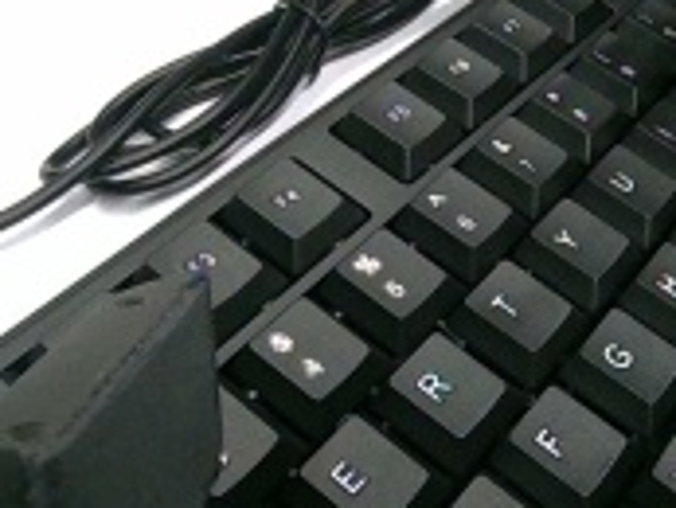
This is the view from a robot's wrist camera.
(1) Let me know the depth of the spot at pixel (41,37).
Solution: 0.203 metres
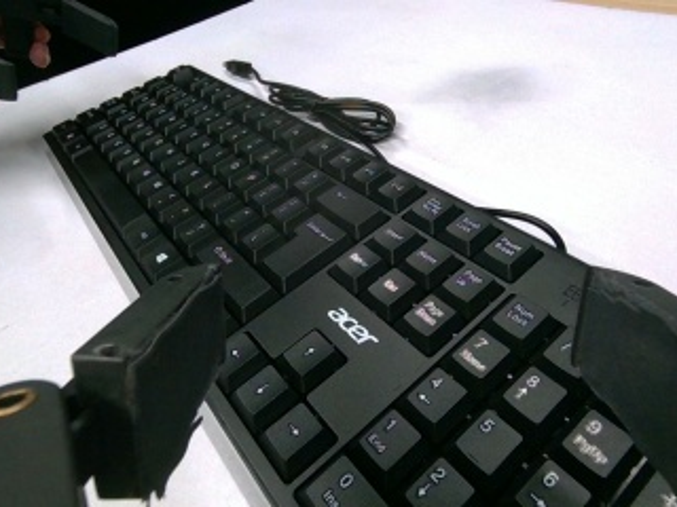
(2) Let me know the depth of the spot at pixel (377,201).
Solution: 0.207 metres
